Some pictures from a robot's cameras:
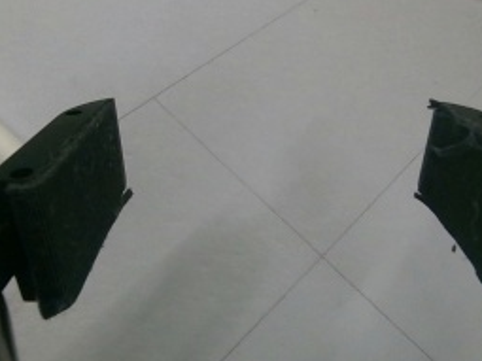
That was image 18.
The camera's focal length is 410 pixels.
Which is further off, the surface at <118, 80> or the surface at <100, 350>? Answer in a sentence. Seen from the camera, of the surface at <118, 80> and the surface at <100, 350> the further one is the surface at <118, 80>.
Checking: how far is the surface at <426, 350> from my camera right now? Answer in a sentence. The estimated depth of the surface at <426, 350> from the camera is 12.8 centimeters.
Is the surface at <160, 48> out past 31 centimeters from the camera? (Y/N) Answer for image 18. N
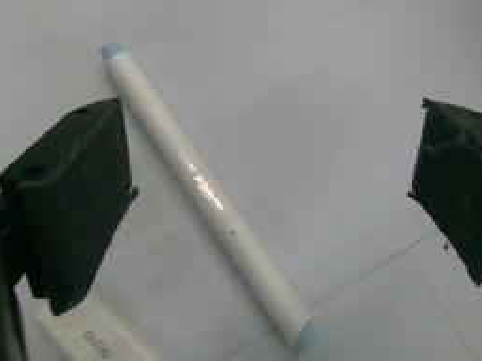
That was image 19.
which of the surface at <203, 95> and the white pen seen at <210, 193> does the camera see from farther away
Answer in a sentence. Of the surface at <203, 95> and the white pen seen at <210, 193>, the one with the larger depth is the surface at <203, 95>.
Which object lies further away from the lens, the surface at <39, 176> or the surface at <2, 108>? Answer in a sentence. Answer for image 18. Of the surface at <39, 176> and the surface at <2, 108>, the one sitting further away is the surface at <2, 108>.
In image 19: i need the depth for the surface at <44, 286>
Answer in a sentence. From the lens, the surface at <44, 286> is about 7.8 centimeters away.
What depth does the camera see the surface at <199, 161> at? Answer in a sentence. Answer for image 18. The surface at <199, 161> lies at roughly 15.6 centimeters from the camera.
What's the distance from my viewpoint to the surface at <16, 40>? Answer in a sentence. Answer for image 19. The depth of the surface at <16, 40> is 18.2 centimeters.
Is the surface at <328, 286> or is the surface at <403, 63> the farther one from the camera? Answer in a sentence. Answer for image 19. Of the pair the surface at <328, 286> and the surface at <403, 63>, the one farther out is the surface at <403, 63>.
